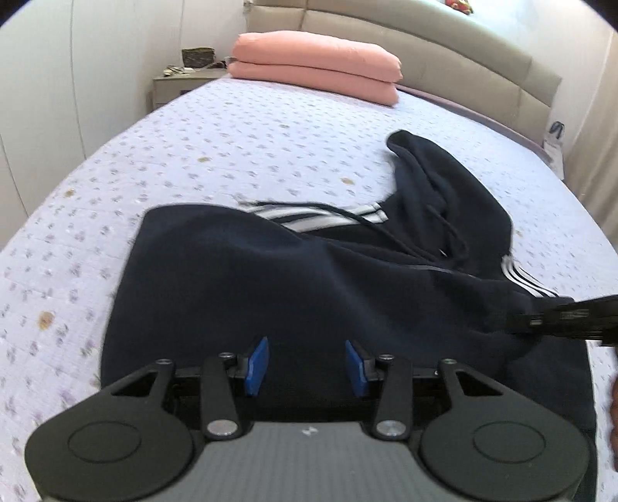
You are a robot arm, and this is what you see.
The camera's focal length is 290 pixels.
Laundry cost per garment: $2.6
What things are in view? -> Bed, dark clothing, folded pink bedding, nightstand, headboard, grippers
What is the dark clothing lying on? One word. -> Bed
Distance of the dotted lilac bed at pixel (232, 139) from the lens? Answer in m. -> It's about 0.451 m away.
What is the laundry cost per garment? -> $2.6 per garment
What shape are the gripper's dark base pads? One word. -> Round
